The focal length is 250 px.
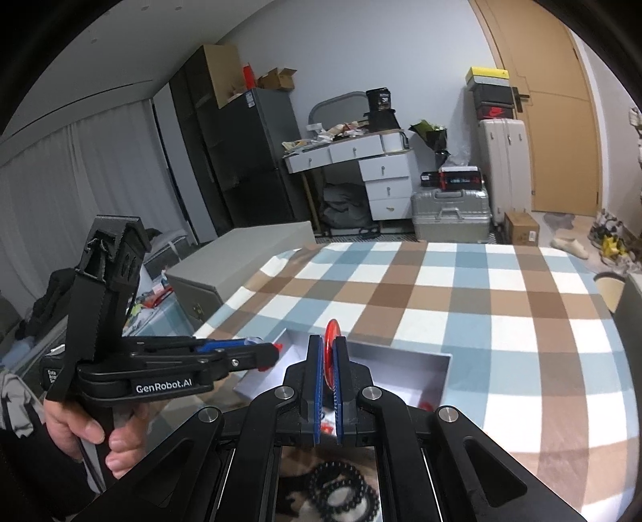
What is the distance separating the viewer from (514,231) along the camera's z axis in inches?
40.63

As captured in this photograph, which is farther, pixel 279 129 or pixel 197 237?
pixel 197 237

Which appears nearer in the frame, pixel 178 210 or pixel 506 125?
pixel 506 125

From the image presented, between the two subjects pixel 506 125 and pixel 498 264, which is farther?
pixel 506 125

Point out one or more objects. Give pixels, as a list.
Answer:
- round red badge [331, 335]
- black beaded bracelet [341, 492]

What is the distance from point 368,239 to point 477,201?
0.838 metres

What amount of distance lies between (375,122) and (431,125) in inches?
15.44

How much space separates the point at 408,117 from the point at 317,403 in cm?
209.8

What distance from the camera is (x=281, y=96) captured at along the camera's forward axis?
1.778 metres

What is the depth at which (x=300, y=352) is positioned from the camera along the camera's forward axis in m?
0.287

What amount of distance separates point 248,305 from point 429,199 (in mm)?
1189

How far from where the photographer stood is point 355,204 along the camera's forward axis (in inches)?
76.16

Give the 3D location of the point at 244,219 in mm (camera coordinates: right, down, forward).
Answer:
(-863, -615, 2413)

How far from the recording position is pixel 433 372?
7.91 inches

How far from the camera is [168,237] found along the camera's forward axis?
157.1cm

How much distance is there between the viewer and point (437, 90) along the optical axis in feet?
4.374

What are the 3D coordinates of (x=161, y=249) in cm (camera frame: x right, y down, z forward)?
(-116.8, -21.1, 144.6)

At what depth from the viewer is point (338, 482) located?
157 mm
